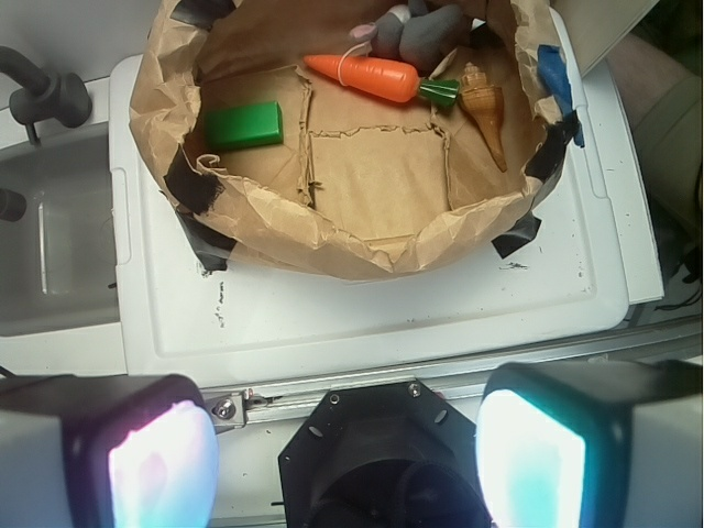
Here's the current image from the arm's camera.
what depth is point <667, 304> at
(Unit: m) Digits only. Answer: 0.281
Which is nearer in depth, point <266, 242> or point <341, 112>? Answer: point <266, 242>
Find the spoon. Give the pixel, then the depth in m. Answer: spoon not visible
